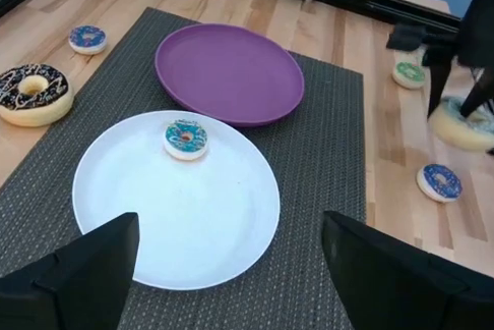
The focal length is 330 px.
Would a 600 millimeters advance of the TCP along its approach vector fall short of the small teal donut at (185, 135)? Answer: no
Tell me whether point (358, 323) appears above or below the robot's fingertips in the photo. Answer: Point (358, 323) appears below the robot's fingertips in the photo.
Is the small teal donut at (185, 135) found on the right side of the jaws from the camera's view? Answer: no
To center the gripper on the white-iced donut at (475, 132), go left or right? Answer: Right, I think.
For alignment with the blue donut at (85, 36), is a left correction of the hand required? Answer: yes
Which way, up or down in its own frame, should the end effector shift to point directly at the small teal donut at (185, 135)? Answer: For pointing at the small teal donut at (185, 135), the required vertical shift in the gripper frame is down.
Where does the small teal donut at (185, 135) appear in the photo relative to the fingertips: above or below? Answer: In the photo, the small teal donut at (185, 135) is above the fingertips.
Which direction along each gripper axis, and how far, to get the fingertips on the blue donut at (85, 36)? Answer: In the end effector's own frame, reaching the blue donut at (85, 36) takes a move of 16.8 centimeters left, 7.6 centimeters up and 37.6 centimeters forward.
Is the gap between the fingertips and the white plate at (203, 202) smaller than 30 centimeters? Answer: yes
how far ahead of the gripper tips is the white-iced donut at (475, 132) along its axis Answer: I'd say 26.5 centimeters.
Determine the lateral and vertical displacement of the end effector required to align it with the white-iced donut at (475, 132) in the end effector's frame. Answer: It's 29.6 centimeters right and 2.9 centimeters down in the gripper's frame.
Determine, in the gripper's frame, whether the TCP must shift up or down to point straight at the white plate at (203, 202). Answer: To aim directly at the white plate at (203, 202), the end effector must shift, in its own frame, down.
